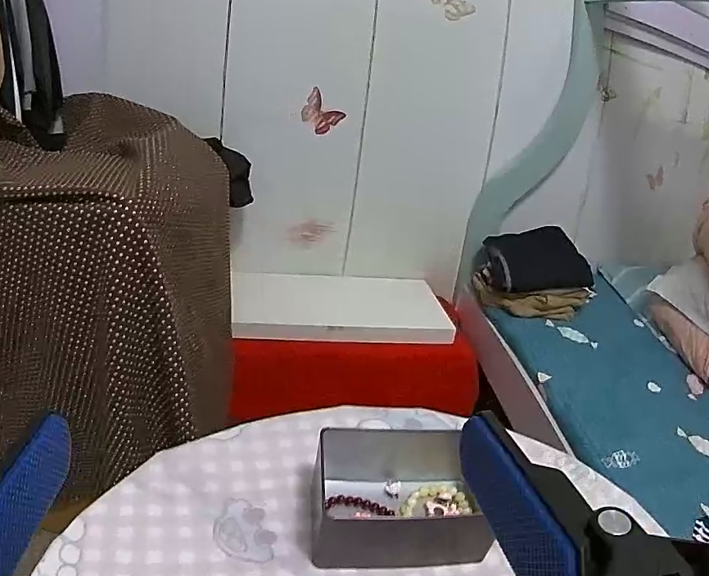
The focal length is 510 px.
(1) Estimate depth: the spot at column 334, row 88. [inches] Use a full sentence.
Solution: Measured from the camera, the spot at column 334, row 88 is 51.7 inches away.
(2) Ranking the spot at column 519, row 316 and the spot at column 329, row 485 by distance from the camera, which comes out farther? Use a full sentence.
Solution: In terms of distance to the camera, between the spot at column 519, row 316 and the spot at column 329, row 485 the larger belongs to the spot at column 519, row 316.
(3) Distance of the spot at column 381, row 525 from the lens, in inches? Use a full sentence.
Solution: The range from the camera to the spot at column 381, row 525 is 12.6 inches.
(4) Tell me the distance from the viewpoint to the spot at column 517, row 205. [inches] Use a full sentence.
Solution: Looking through the camera, the spot at column 517, row 205 is about 60.0 inches away.
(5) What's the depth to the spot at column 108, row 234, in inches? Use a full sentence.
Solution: The spot at column 108, row 234 sits 24.6 inches from the camera.
